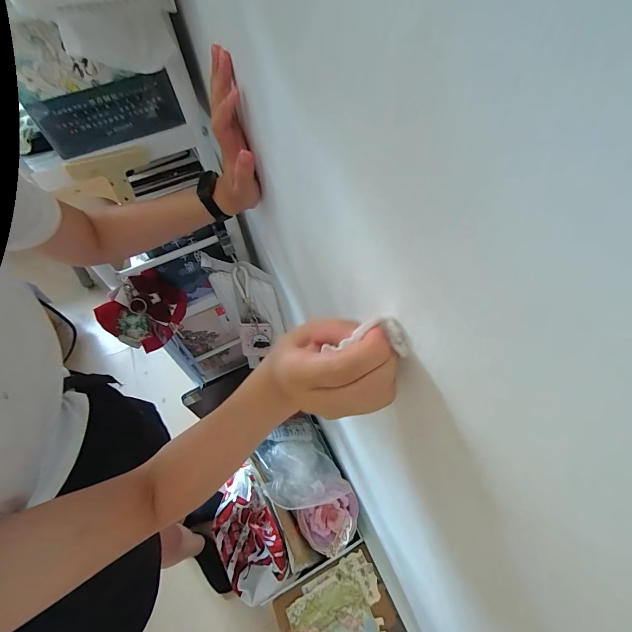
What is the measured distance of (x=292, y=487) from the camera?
75.5 cm

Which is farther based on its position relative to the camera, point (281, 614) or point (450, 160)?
point (281, 614)

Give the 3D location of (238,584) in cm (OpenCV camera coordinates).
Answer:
(-17.5, 60.6, 73.2)

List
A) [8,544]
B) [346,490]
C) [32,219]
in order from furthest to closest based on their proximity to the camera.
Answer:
[346,490]
[32,219]
[8,544]

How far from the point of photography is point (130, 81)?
396 millimetres

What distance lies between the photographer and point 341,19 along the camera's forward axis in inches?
10.96

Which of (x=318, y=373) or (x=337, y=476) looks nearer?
(x=318, y=373)

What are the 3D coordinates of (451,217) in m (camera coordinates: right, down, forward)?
(0.202, -0.148, 0.483)

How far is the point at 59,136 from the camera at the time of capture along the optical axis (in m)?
0.407

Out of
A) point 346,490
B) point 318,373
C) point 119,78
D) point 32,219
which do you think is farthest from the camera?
point 346,490

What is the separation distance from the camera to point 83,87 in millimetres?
386

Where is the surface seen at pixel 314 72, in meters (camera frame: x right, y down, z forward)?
(-0.002, -0.263, 0.350)

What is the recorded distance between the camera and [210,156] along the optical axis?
49.4 centimetres

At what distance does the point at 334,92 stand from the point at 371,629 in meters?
1.156

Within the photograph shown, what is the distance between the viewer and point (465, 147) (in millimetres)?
386

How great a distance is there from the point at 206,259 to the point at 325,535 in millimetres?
678

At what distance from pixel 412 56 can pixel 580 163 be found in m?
0.234

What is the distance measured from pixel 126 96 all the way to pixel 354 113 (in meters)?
0.287

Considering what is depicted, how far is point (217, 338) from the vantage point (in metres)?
0.827

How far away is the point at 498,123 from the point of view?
1.140ft

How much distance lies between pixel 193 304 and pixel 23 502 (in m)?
0.483

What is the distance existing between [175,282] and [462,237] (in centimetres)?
52.9

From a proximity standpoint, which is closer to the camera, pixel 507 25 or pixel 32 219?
pixel 507 25
